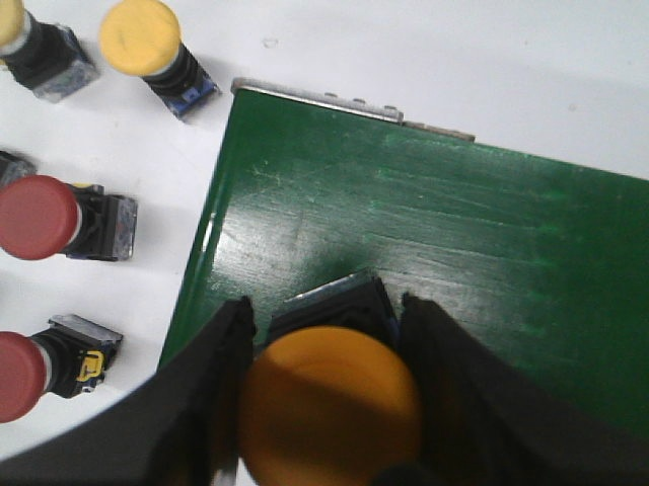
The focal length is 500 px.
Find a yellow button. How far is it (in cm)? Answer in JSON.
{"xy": [140, 29], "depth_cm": 22.7}
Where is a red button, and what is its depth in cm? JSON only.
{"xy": [39, 213], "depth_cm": 21.8}
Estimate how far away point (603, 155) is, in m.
0.28
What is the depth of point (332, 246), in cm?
21.7
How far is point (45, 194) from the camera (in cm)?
21.9
